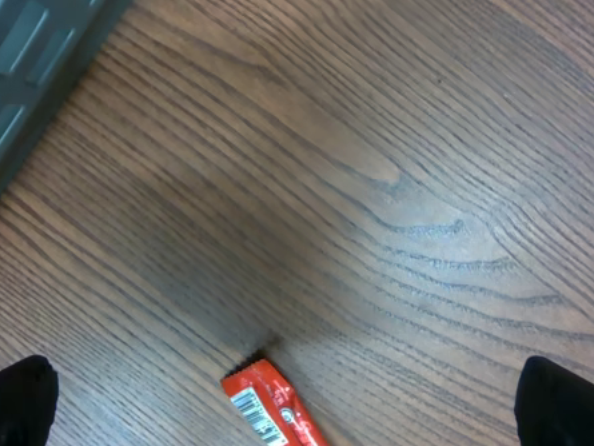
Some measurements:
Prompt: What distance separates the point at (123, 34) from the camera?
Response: 21.4 cm.

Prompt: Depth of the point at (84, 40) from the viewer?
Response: 19.4 cm.

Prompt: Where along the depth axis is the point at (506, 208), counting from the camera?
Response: 22.1 cm.

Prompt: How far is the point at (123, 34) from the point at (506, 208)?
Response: 21.1 cm.

